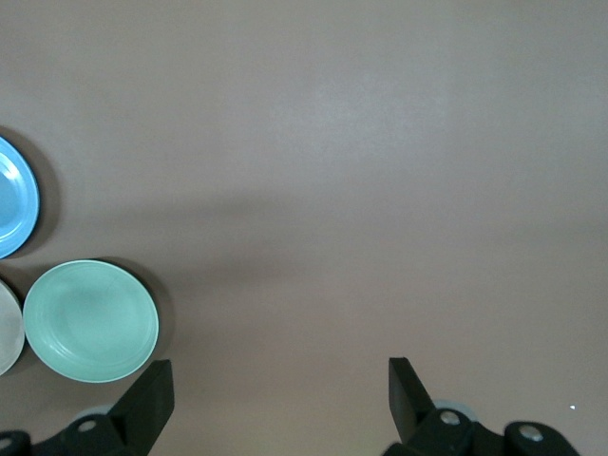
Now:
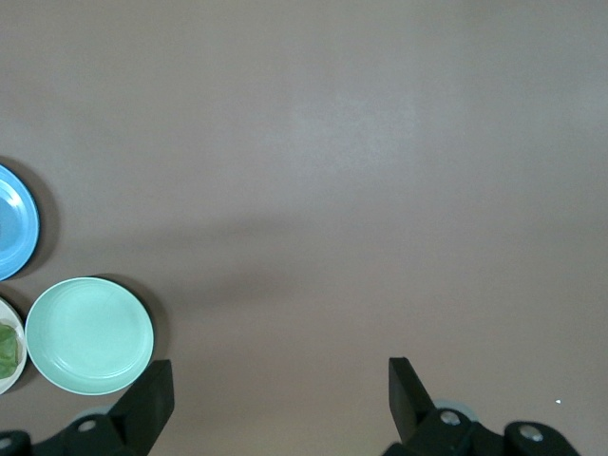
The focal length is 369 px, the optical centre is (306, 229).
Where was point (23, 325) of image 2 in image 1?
[21, 307]
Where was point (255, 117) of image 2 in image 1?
[275, 95]
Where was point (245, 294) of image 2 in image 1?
[256, 285]
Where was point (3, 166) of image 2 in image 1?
[1, 137]
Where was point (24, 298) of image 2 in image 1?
[22, 279]
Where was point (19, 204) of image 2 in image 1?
[18, 178]
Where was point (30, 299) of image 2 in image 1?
[29, 280]
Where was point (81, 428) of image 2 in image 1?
on the gripper
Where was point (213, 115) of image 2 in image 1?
[230, 91]
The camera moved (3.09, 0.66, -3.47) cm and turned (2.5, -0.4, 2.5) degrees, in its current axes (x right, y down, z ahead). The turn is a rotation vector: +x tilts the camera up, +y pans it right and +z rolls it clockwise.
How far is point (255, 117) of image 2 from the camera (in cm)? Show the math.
In image 1: (275, 95)
Lens distortion: small
With the camera's turn undone = (275, 95) rotated by (-2.5, 0.4, -2.5) degrees = (273, 114)
Parallax in x = 273 − 255 = 18 px
Pixels from centre = 273 − 306 = -33 px
Depth = (focal length × move right − pixels from centre × move ahead) / parallax = (369 × 3.09 − (-33) × (-3.47)) / 18 = (1140.21 − 114.51) / 18 = 1025.7 / 18 = 57.0 cm
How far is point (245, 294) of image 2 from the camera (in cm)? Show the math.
In image 1: (256, 285)
Lens distortion: small
With the camera's turn undone = (256, 285) rotated by (-2.5, 0.4, -2.5) degrees = (261, 304)
Parallax in x = 261 − 245 = 16 px
Pixels from centre = 261 − 306 = -45 px
Depth = (focal length × move right − pixels from centre × move ahead) / parallax = (369 × 3.09 − (-45) × (-3.47)) / 16 = (1140.21 − 156.15) / 16 = 984.06 / 16 = 61.5 cm
